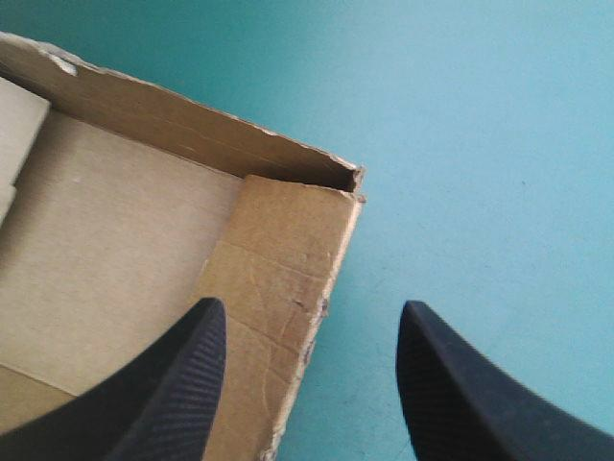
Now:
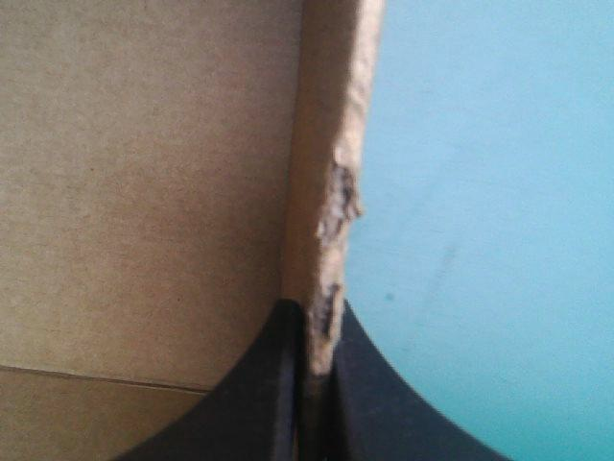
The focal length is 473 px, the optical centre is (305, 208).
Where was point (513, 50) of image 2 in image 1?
[559, 237]
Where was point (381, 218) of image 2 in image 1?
hidden
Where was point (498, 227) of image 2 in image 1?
[554, 372]
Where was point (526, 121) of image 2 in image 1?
[572, 290]
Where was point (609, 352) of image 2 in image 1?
out of view
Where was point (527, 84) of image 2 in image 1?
[571, 262]
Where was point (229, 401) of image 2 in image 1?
on the gripper
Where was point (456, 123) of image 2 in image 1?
[516, 287]
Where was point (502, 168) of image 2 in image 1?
[555, 325]
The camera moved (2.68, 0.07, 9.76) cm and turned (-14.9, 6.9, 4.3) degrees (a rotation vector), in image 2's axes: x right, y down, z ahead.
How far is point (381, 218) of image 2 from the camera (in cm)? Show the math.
Same point in image 1: hidden, so can't triangulate
Depth by eye ~ 24.4 cm
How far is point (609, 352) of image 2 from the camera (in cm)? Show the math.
Same point in image 1: out of view, so can't triangulate
Depth by eye ~ 26.7 cm
